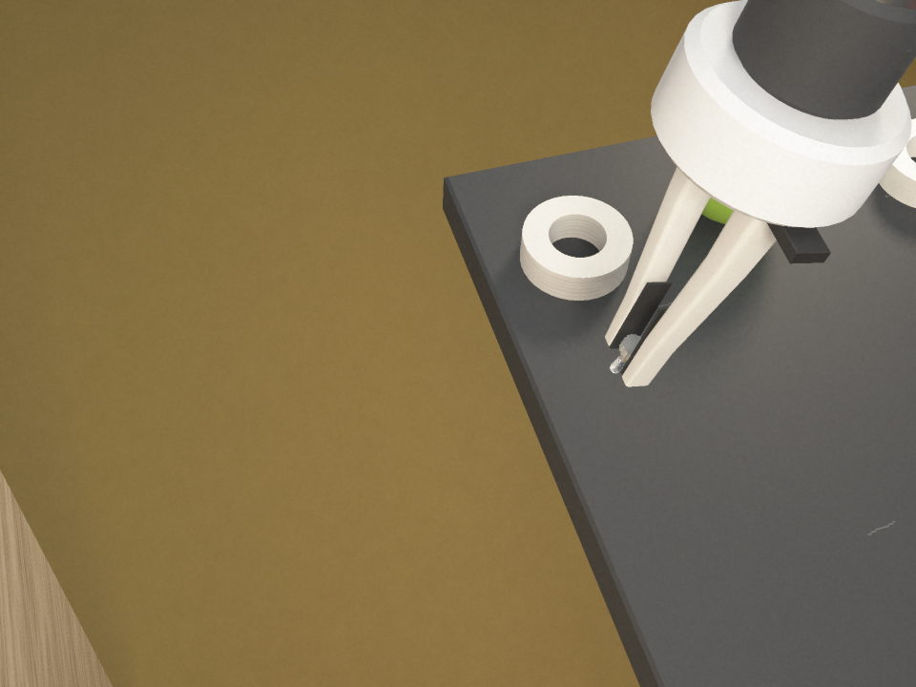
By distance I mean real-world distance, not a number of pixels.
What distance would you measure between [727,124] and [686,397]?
25.0cm

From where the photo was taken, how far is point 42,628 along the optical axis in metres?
0.83

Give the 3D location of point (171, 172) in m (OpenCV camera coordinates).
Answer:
(-0.445, -0.266, 1.848)

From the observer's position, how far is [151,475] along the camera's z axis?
4.990 ft

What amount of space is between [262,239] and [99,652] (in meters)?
0.66

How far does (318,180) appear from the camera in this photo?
6.064 ft

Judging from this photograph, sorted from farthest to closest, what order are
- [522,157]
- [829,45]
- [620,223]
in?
[522,157]
[620,223]
[829,45]

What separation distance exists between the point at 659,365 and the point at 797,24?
0.569 feet

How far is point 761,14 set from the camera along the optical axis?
37.7 cm

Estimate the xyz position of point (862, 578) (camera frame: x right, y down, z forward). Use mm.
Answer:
(187, 109, 551)

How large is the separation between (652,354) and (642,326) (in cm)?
2.6

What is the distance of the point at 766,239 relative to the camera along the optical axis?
0.43 metres

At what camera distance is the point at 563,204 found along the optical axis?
26.09 inches

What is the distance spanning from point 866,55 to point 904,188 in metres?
0.36

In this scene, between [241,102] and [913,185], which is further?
[241,102]

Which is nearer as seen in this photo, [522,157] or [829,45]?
[829,45]

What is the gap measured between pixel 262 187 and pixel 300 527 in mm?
595

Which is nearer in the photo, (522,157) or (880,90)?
(880,90)

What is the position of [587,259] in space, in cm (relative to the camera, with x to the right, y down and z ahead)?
(6.9, -4.5, 63.9)

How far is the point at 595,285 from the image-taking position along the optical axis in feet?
2.09

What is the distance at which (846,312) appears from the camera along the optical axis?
0.65 meters

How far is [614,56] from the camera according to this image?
6.739 ft

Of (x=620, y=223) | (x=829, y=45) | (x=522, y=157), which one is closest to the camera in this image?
(x=829, y=45)
